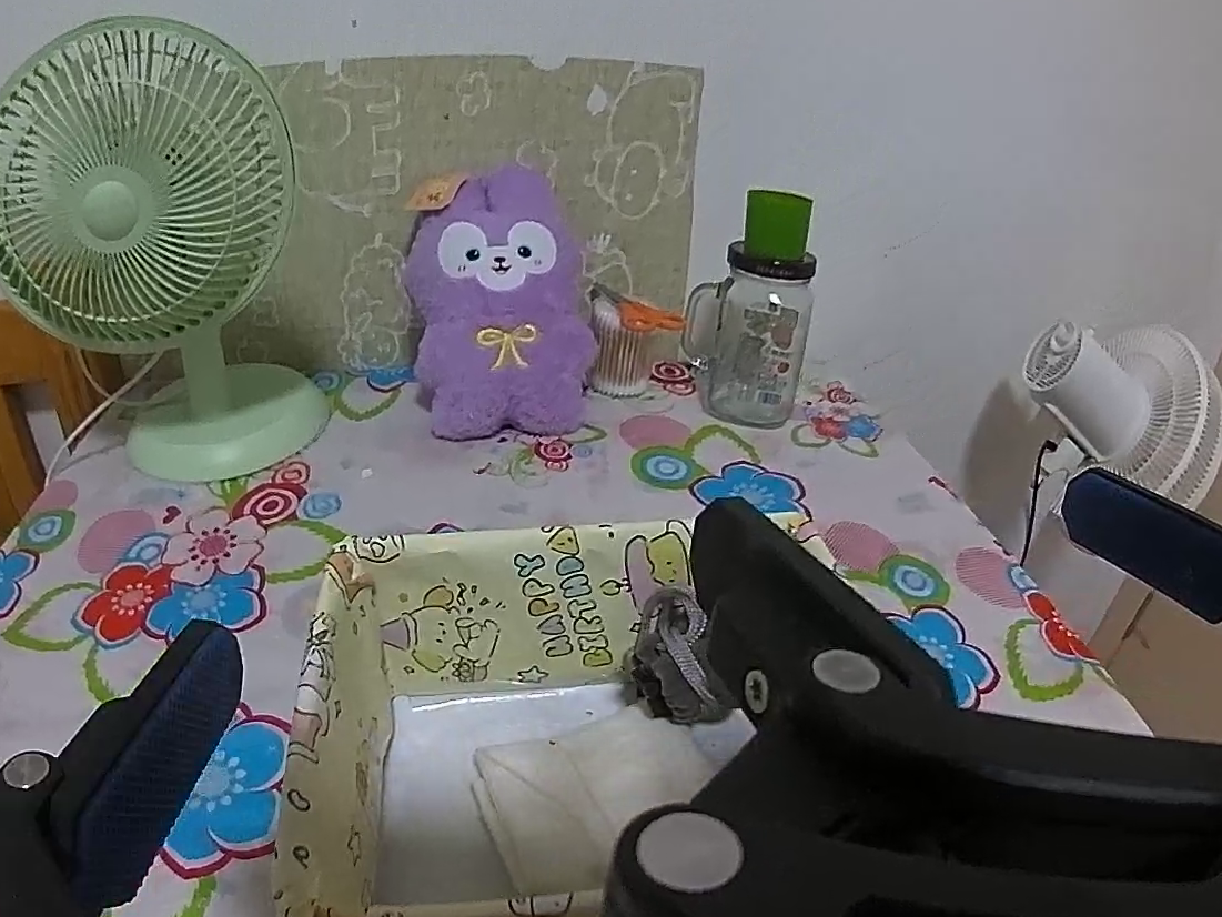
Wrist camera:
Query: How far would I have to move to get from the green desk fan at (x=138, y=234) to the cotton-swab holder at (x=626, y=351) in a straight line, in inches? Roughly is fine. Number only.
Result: 15
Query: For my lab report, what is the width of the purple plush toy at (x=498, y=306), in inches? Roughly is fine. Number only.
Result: 5
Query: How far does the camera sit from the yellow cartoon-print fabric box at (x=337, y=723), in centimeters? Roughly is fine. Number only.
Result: 20
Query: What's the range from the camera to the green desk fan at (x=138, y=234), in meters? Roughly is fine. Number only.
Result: 0.34
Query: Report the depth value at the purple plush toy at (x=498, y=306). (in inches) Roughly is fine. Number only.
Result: 20
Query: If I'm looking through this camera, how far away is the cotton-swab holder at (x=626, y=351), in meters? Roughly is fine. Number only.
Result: 0.57
